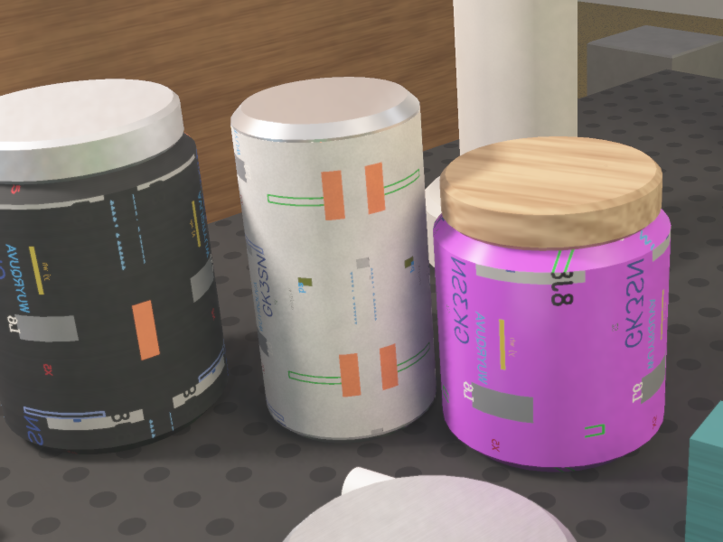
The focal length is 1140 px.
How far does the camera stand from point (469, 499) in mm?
324

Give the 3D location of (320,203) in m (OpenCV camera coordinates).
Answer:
(-0.014, -0.022, 0.377)

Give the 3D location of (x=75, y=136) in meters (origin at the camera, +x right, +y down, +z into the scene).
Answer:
(-0.094, -0.044, 0.377)

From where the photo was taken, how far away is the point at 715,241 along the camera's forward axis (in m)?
0.559

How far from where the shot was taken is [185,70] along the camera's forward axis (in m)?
0.752

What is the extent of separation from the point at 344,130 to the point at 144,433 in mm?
138

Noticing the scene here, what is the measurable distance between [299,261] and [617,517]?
13.4cm

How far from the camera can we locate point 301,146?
370 mm

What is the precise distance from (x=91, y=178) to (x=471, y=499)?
6.55 inches

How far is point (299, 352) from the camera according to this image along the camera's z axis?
40.4 centimetres

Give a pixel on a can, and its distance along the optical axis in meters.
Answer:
(338, 255), 0.384 meters

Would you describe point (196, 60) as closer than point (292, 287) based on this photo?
No

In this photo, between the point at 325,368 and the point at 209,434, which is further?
the point at 209,434

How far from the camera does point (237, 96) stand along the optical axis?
78.3 centimetres

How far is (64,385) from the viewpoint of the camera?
16.05 inches

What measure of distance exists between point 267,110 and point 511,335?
0.366 feet

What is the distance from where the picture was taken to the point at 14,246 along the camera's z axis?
38.7cm

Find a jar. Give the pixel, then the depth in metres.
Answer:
(104,268), 0.392 metres

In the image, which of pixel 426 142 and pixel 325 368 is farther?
pixel 426 142
